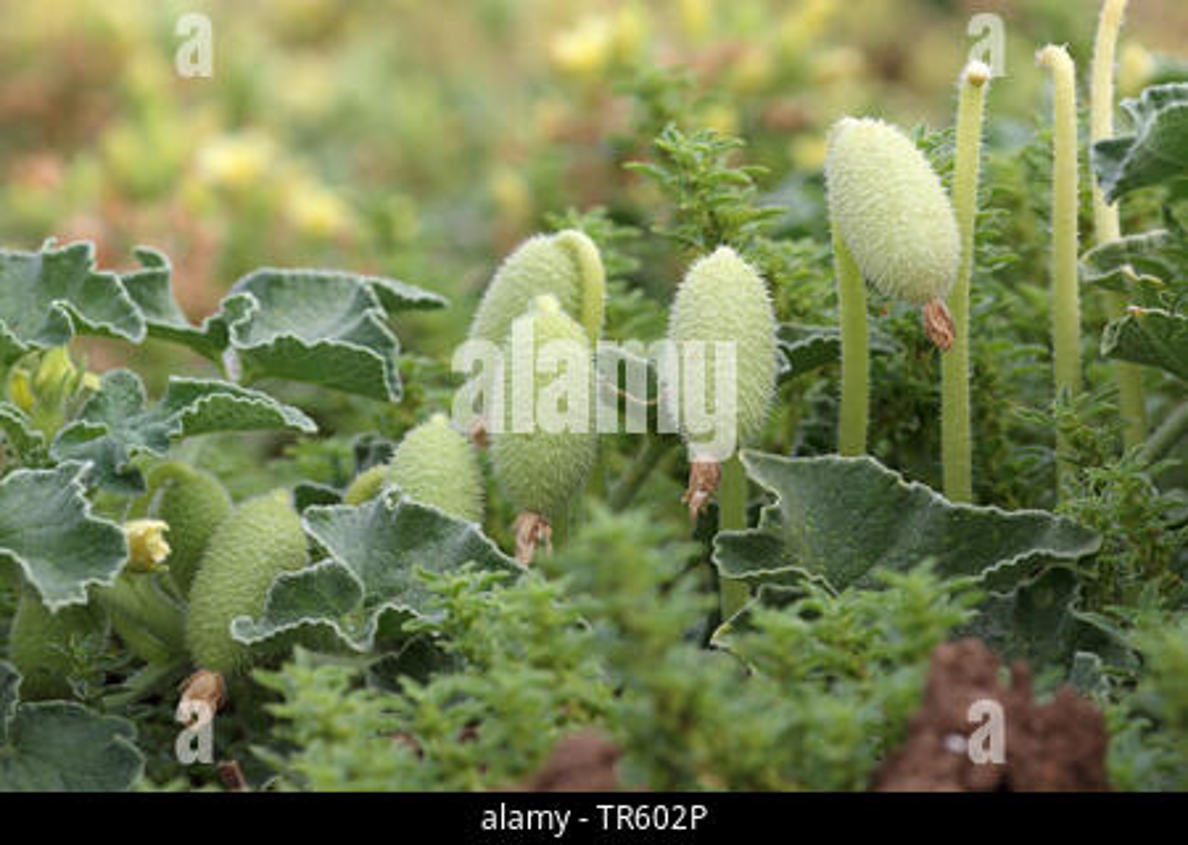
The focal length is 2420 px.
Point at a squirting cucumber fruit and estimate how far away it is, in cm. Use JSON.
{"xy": [241, 576], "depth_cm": 45.8}
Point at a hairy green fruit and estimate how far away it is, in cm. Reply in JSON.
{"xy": [545, 450], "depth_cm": 46.2}
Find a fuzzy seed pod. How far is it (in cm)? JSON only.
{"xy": [753, 341], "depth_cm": 46.0}
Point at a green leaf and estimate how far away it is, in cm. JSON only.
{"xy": [880, 526], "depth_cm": 45.7}
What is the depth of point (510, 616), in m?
0.412
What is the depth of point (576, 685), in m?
0.399
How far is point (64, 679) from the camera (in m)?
0.463
